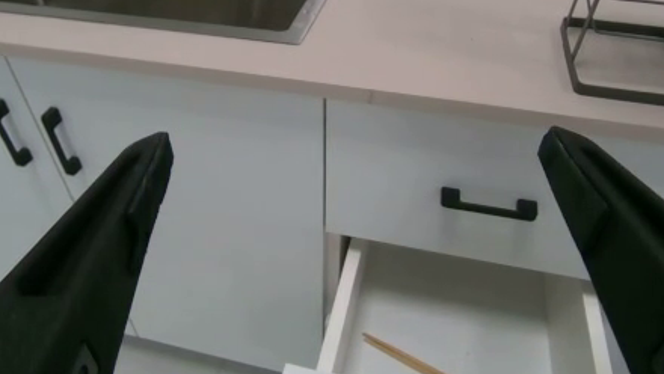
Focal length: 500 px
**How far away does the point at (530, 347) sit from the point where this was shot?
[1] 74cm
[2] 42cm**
1

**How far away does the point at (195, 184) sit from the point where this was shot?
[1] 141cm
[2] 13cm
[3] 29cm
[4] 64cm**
4

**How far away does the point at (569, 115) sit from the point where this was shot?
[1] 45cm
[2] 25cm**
1

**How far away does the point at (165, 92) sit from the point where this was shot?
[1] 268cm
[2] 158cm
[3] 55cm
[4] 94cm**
3

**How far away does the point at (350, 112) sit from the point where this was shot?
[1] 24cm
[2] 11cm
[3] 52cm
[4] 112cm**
3

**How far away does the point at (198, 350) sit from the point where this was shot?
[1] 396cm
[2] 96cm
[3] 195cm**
2

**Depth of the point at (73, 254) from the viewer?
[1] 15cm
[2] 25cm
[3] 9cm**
3

